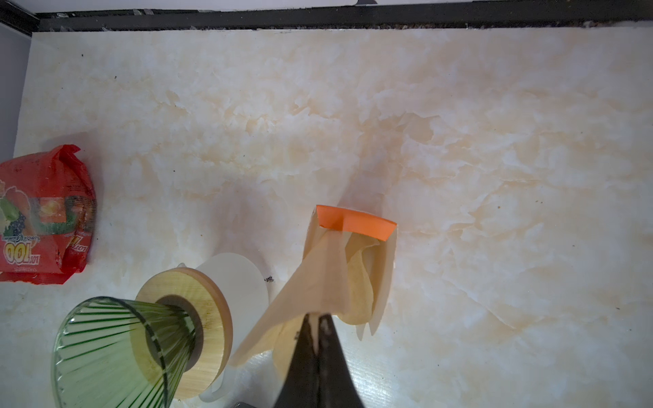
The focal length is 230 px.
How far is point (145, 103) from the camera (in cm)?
34.1
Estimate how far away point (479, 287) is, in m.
0.22
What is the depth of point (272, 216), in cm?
28.2
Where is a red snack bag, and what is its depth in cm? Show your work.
Pixel: (48, 204)
Edges: (48, 152), (48, 283)
Size in pixels = 283 - 152 = 131 px
Physical size ≈ 17.5 cm
Distance from the camera = focal length × physical size / size in pixels = 230 × 17.5 / 131 = 30.7 cm
